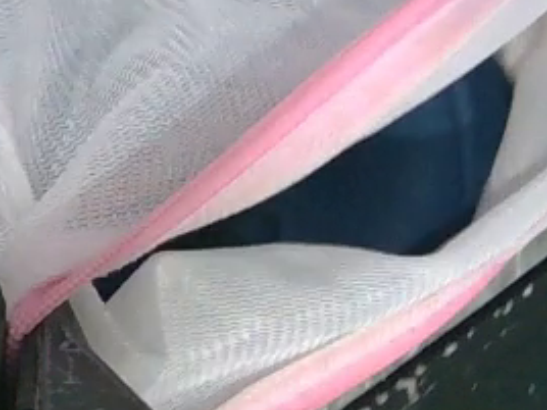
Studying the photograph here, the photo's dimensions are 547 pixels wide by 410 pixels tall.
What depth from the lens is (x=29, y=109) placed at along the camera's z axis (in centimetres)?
15.7

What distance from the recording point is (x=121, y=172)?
14.9 centimetres

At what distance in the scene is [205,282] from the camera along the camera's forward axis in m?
0.182

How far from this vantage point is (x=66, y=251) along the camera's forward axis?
0.137 metres

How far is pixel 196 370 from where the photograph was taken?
0.172 meters

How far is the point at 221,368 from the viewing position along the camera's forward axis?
173mm

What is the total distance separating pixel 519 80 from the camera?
9.68 inches

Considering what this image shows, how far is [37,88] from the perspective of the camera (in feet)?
0.524

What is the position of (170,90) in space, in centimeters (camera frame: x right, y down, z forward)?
(-1.9, -2.1, 16.3)

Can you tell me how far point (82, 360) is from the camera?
0.329ft
